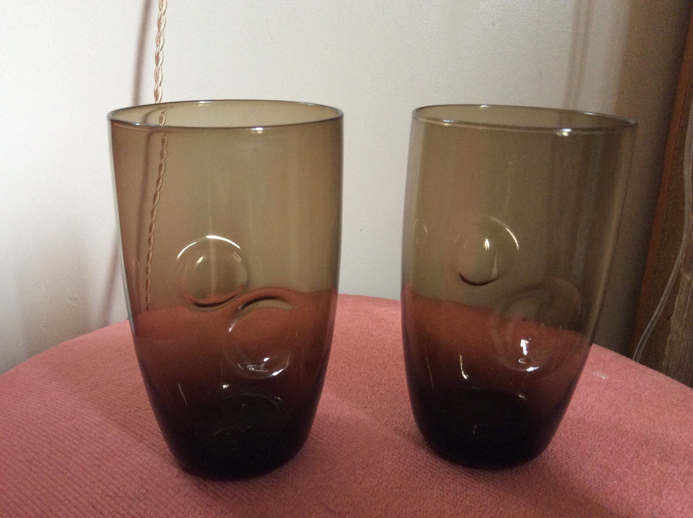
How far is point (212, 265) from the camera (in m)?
0.194
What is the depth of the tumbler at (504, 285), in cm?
24.1
